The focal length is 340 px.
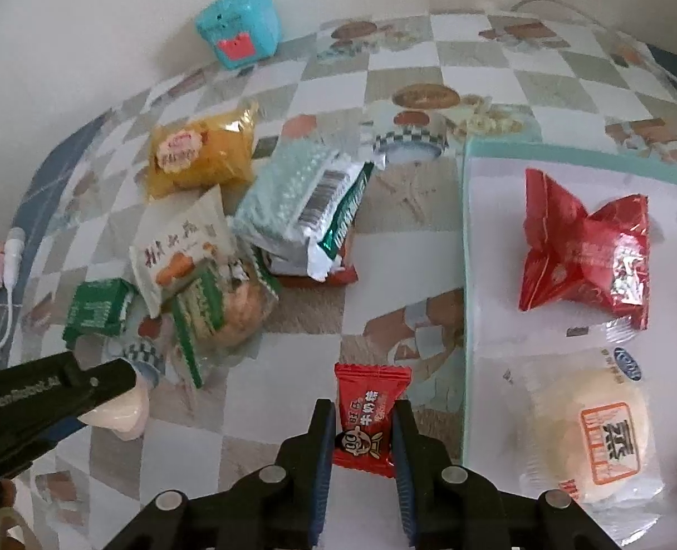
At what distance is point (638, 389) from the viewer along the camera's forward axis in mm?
92

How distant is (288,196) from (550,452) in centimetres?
15.8

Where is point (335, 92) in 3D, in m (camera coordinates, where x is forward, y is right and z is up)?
(0.277, -0.004, 0.164)

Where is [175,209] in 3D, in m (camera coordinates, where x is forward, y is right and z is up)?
(0.267, -0.139, 0.060)

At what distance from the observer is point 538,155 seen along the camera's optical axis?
172 mm

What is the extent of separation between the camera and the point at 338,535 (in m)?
0.134

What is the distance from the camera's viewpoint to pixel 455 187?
0.202 m

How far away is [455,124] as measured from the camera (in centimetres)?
22.6

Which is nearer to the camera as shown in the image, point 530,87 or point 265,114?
point 530,87

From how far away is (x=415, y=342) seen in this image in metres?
0.168

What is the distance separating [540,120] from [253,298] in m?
0.241

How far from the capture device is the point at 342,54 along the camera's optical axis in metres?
0.312

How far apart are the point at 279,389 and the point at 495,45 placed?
1.206 ft

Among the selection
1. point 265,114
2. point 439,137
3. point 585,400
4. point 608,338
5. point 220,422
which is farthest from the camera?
point 265,114

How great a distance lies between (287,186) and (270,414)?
0.391 feet

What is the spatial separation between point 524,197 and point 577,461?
153 millimetres

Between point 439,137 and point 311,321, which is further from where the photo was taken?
point 439,137

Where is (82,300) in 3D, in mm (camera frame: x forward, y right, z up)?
(224, -211, -13)

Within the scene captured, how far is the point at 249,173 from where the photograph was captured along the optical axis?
247mm

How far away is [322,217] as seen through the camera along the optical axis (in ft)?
0.505

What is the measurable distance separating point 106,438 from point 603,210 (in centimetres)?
35.9

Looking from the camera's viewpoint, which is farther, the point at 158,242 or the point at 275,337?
the point at 158,242

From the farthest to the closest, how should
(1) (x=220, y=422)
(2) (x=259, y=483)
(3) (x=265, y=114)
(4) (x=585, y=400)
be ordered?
(3) (x=265, y=114), (1) (x=220, y=422), (4) (x=585, y=400), (2) (x=259, y=483)
